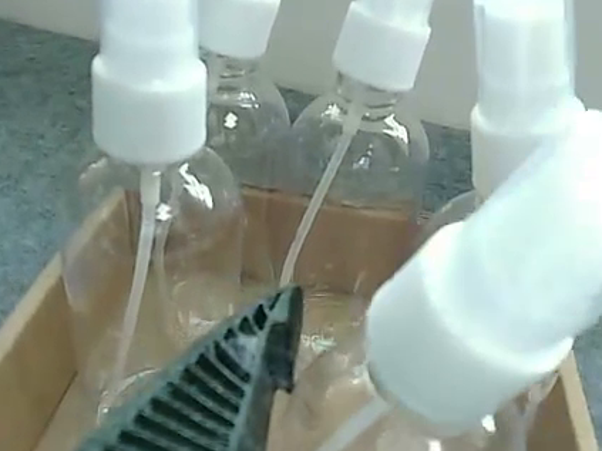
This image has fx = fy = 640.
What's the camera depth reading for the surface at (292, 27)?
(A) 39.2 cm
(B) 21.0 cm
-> (A)
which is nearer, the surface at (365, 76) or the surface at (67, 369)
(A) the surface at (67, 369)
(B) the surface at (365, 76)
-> (B)
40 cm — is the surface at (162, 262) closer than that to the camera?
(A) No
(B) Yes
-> (B)
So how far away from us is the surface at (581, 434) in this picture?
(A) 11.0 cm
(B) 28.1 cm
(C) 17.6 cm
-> (C)
